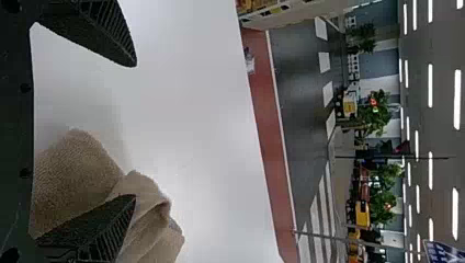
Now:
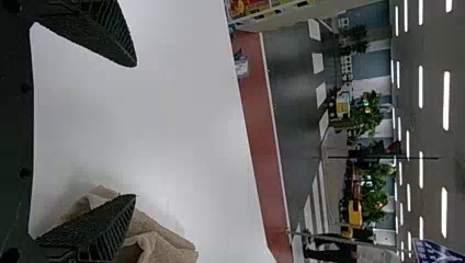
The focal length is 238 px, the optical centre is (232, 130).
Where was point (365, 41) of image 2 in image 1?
[373, 39]
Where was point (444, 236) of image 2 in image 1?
[455, 238]
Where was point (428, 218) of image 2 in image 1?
[438, 220]
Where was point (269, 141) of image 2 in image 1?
[275, 140]
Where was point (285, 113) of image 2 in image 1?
[292, 112]
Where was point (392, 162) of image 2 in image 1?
[400, 163]
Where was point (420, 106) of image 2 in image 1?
[429, 106]
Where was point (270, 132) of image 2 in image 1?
[276, 130]
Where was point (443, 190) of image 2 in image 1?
[454, 191]
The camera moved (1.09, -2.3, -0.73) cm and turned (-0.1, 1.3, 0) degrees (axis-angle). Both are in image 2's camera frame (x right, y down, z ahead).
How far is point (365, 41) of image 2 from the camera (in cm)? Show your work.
Match in image 1: (373, 39)
Lens distortion: small
With the camera's turn undone = (373, 39) rotated by (0.1, -1.3, 0) degrees = (366, 40)
Parallax in x = 366 - 365 = 1 px, too small to triangulate
Estimated depth: about 1208.1 cm
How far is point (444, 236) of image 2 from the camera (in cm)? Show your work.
Match in image 1: (455, 238)
Lens distortion: small
With the camera's turn undone = (455, 238) rotated by (0.1, -1.3, 0) degrees = (445, 235)
Parallax in x = 445 - 444 = 1 px, too small to triangulate
Estimated depth: about 572.7 cm
